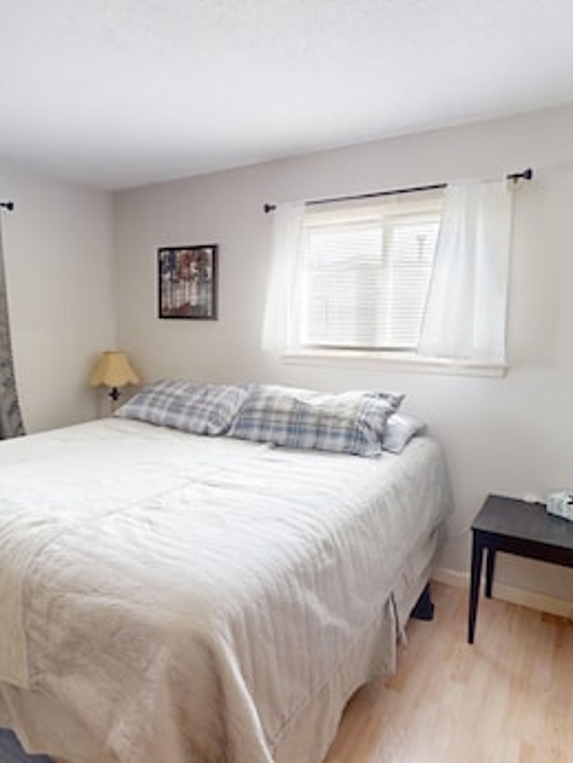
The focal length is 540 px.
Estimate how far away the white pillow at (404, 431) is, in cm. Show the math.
Endpoints: (385, 430), (425, 430)
True size: about 18.4 cm
Size in pixels = 425 - 385 = 40 px
Distance = focal length * true size / size in pixels = 540 * 18.4 / 40 = 248.4 cm
